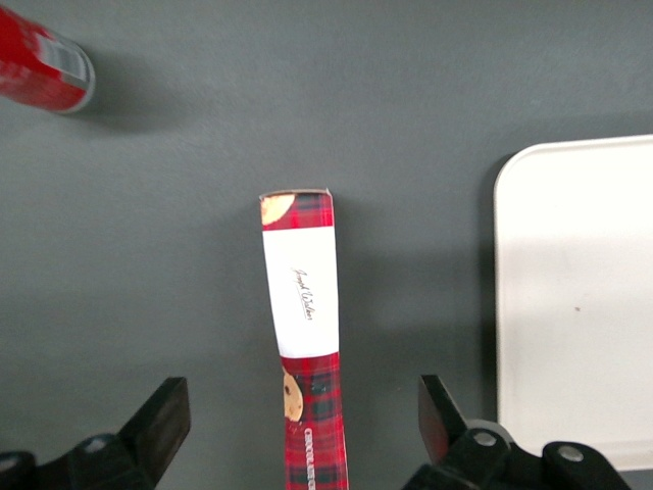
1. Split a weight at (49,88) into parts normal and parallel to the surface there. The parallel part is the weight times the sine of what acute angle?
~89 degrees
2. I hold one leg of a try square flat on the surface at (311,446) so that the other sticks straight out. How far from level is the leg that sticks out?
~85 degrees
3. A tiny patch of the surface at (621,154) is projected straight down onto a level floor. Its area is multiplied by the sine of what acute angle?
~89 degrees
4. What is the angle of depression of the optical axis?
~83 degrees
